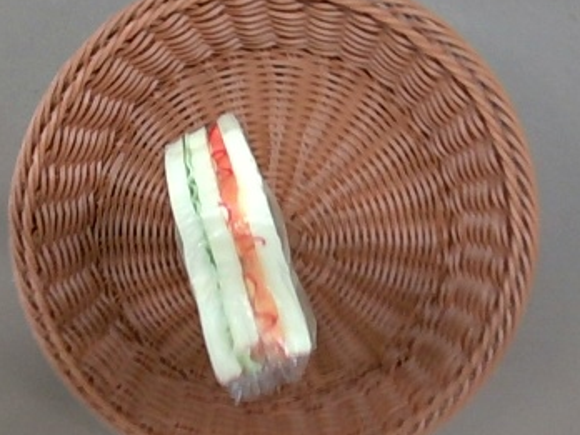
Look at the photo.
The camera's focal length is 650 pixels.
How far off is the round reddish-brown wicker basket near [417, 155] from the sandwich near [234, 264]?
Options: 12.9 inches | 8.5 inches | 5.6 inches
5.6 inches
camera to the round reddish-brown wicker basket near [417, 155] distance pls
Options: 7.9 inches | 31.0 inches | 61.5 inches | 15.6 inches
15.6 inches
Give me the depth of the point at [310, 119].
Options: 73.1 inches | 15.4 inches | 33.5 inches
15.4 inches
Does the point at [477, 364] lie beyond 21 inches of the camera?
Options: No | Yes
No
